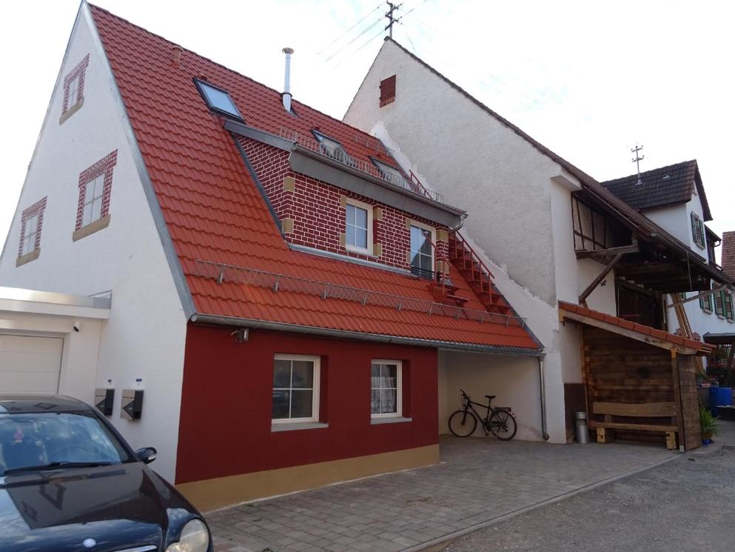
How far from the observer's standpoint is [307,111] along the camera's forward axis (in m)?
14.4

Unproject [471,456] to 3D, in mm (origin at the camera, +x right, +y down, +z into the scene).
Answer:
(2076, 3618, 10952)

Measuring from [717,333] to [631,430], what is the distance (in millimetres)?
15091

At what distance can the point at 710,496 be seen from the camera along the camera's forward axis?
7865 mm

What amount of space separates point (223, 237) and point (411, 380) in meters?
4.12

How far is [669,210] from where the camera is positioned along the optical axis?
19290 mm

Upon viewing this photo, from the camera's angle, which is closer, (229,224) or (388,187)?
(229,224)

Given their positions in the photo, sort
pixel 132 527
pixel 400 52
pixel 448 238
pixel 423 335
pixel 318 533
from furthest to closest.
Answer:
pixel 400 52, pixel 448 238, pixel 423 335, pixel 318 533, pixel 132 527

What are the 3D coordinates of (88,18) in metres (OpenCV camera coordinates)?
(-5.52, -5.10, 10.82)

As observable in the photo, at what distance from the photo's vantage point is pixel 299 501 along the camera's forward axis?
7.02 meters

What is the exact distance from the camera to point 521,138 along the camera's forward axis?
572 inches

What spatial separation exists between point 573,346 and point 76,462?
12.2 metres

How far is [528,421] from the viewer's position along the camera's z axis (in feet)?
44.2

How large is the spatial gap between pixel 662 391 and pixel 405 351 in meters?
7.01

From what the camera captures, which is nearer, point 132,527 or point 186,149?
point 132,527

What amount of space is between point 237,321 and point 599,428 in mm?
10106

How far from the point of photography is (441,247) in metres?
12.7

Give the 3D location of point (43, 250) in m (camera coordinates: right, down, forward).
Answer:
(-6.68, -0.52, 11.27)

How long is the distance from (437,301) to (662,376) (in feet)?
19.0

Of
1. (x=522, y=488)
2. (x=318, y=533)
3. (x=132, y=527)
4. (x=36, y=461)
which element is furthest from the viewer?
(x=522, y=488)

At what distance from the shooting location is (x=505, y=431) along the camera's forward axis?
13.6 meters

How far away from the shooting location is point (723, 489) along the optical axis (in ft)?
27.1

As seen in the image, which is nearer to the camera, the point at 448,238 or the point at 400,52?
the point at 448,238
